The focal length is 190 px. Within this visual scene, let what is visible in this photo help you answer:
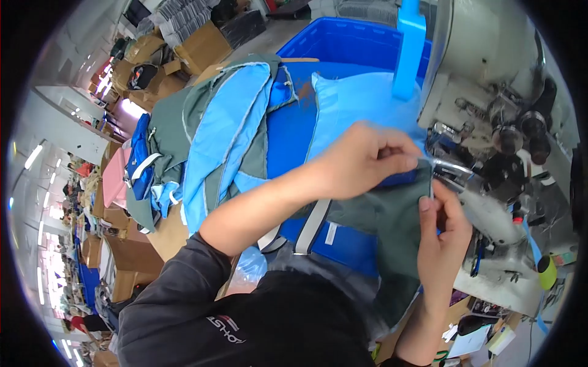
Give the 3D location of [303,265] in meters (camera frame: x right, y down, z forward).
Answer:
(0.010, 0.185, 0.445)

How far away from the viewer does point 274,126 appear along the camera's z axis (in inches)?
20.09

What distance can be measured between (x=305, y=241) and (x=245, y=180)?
22.1 centimetres

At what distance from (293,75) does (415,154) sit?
0.537 meters

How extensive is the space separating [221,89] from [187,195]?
317 millimetres

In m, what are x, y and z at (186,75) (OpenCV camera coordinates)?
(-1.516, -1.555, 1.845)

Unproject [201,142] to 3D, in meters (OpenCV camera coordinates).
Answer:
(-0.262, -0.129, 0.445)

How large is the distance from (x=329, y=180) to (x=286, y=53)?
1039 millimetres

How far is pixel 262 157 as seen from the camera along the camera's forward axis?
0.487 m

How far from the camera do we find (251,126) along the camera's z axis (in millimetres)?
471

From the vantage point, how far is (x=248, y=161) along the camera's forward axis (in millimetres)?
479

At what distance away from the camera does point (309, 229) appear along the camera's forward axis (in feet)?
1.254

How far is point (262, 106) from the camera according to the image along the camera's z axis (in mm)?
474

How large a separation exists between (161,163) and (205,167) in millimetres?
149

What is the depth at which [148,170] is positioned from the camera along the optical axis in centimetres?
43.1

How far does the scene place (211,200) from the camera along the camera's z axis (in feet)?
1.490

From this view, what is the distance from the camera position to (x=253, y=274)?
955 mm
